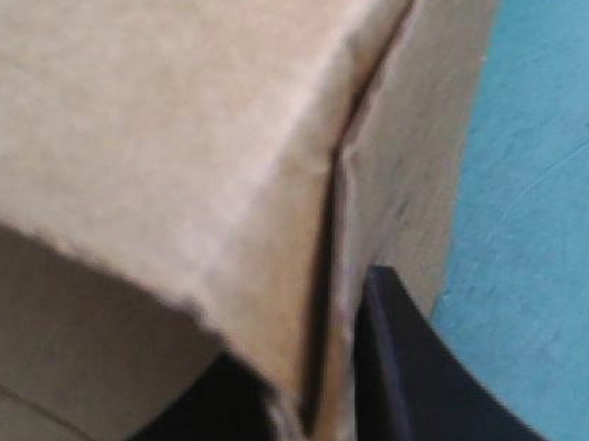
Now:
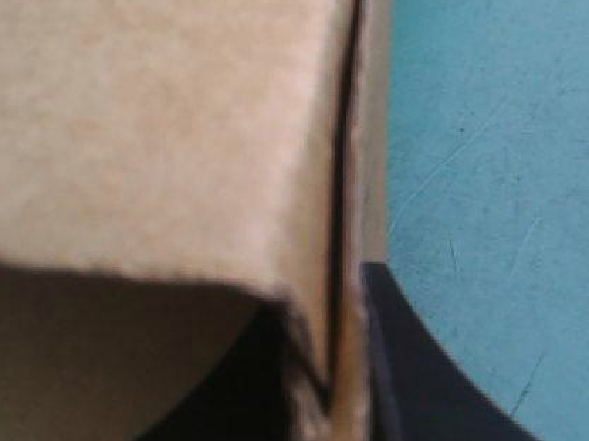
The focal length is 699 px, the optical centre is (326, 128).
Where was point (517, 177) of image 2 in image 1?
out of view
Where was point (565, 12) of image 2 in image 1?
out of view
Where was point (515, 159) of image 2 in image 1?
out of view
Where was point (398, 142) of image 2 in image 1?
[519, 129]
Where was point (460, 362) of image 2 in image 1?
[560, 364]
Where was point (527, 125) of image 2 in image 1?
out of view
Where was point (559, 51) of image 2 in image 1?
out of view
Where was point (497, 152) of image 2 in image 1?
out of view
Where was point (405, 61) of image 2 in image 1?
[536, 45]
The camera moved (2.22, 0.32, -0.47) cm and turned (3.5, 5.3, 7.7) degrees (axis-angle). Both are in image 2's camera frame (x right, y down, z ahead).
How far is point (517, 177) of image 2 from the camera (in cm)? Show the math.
Match in image 1: out of view, so can't triangulate
Depth ≈ 28.8 cm
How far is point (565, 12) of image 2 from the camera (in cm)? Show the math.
Match in image 1: out of view, so can't triangulate
Depth ≈ 32.8 cm
